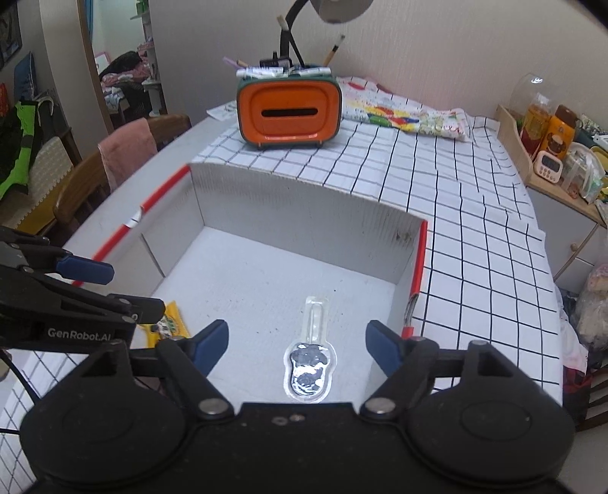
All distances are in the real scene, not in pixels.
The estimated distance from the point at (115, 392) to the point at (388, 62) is 0.934 m.
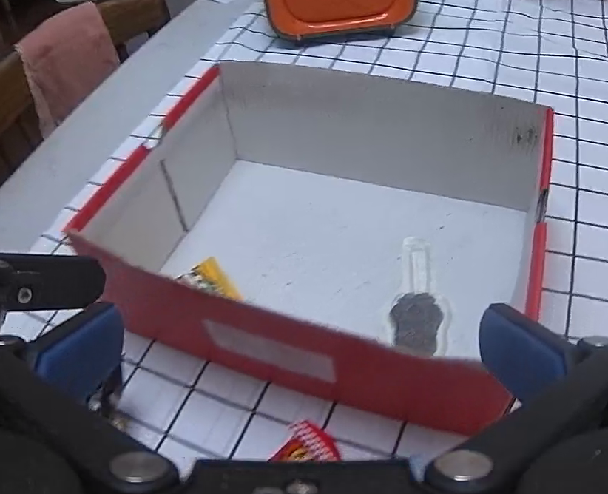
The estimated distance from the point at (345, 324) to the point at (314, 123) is 0.174 m.
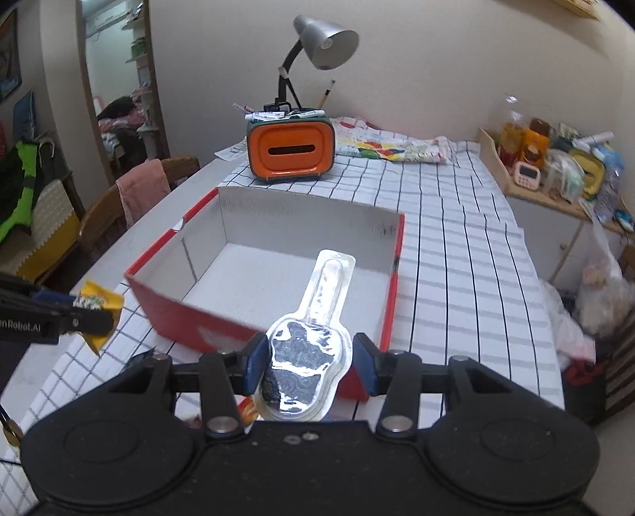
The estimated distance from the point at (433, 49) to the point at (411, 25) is 0.107 m.
